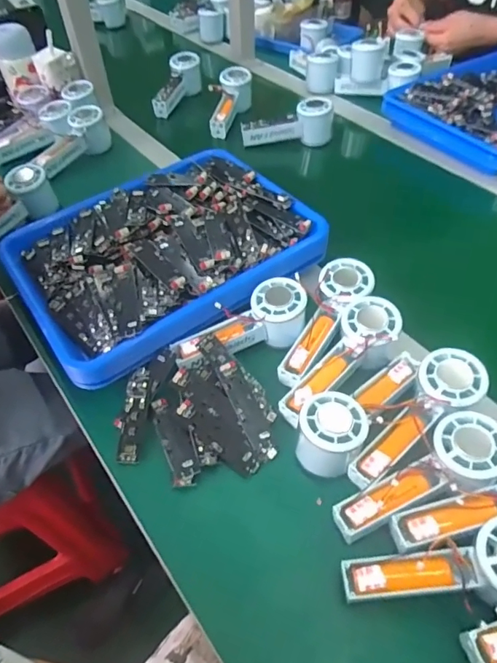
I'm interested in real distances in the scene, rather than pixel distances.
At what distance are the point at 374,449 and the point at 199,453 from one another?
0.158m

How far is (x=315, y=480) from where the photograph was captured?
427mm

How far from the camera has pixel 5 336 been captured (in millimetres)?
868

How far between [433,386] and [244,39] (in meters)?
0.894

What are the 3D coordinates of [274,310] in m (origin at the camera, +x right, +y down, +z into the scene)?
(0.026, -0.021, 0.486)

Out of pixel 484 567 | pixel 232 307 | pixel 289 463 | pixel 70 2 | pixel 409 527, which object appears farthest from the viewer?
pixel 70 2

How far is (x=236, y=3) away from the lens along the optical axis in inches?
37.15

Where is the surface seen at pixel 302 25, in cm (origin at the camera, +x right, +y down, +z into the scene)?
(11.4, -64.3, 99.1)

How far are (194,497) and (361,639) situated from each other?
170 millimetres

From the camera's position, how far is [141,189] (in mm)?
609

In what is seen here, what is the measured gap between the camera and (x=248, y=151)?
2.773 ft

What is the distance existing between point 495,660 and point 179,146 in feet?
2.901

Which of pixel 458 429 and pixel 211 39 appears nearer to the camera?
pixel 458 429

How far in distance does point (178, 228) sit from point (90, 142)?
35.2 cm

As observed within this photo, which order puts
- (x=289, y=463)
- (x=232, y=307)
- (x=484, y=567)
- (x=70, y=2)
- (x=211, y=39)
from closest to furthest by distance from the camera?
(x=484, y=567)
(x=289, y=463)
(x=232, y=307)
(x=70, y=2)
(x=211, y=39)

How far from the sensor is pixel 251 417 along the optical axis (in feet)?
1.496

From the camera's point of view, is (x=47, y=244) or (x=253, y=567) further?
(x=47, y=244)

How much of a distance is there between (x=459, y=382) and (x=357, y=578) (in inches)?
7.39

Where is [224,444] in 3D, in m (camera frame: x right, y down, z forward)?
(-0.022, 0.106, 0.444)

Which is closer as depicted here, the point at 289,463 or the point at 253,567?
the point at 253,567

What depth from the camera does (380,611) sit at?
0.358 m

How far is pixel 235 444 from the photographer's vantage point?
0.444 m

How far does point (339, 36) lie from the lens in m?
1.078
